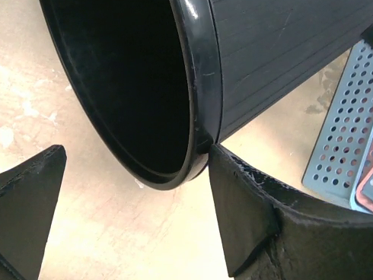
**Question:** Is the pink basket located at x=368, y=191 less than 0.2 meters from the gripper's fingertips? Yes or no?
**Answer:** No

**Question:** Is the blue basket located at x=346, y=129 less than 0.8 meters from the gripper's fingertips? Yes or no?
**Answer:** Yes

